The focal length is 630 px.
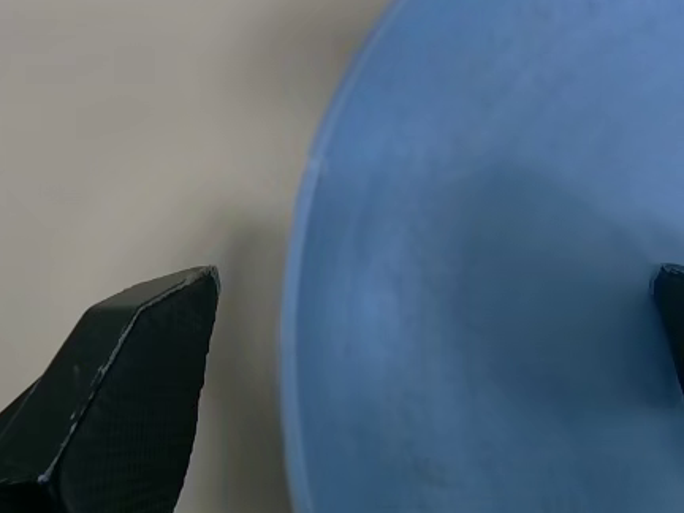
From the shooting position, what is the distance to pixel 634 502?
0.094 metres

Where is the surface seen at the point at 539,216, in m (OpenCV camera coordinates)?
(0.033, -0.007, 0.103)

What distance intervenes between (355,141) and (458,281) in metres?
0.028

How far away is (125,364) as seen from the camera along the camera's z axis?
7.2 cm

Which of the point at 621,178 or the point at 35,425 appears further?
the point at 621,178

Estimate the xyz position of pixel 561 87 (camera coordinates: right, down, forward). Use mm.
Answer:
(38, -29, 106)

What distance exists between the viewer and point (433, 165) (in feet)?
0.335

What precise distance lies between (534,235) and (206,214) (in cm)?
5.9

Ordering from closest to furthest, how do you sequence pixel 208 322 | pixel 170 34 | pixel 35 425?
pixel 35 425, pixel 208 322, pixel 170 34

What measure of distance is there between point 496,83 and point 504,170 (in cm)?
1.5

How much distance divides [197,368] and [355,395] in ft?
0.077

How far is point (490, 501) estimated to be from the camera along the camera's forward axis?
3.73 inches

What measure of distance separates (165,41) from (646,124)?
0.097m

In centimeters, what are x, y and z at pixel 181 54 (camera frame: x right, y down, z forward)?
(-3.3, -4.2, 13.0)

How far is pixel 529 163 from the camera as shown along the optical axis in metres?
0.104

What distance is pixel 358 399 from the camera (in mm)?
95

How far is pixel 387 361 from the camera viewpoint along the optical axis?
9.7cm

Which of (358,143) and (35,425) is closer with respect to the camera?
(35,425)

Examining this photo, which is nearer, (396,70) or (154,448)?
(154,448)

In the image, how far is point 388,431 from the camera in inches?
3.73

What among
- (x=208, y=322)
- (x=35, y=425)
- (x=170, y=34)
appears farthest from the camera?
(x=170, y=34)

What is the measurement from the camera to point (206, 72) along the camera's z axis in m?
0.128
